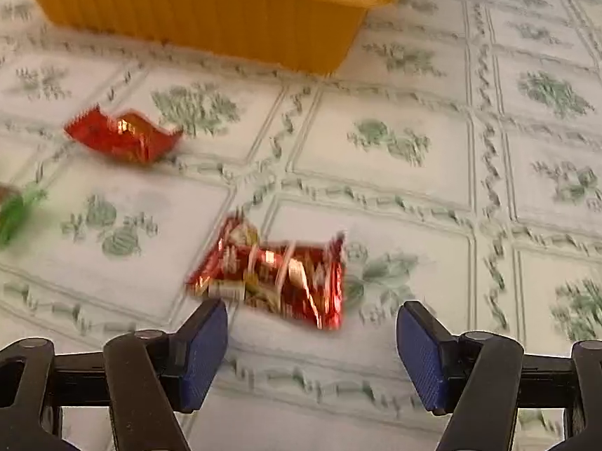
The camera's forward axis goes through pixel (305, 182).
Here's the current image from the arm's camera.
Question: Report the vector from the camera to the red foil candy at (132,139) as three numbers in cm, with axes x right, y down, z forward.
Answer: [-7.6, -1.9, 21.2]

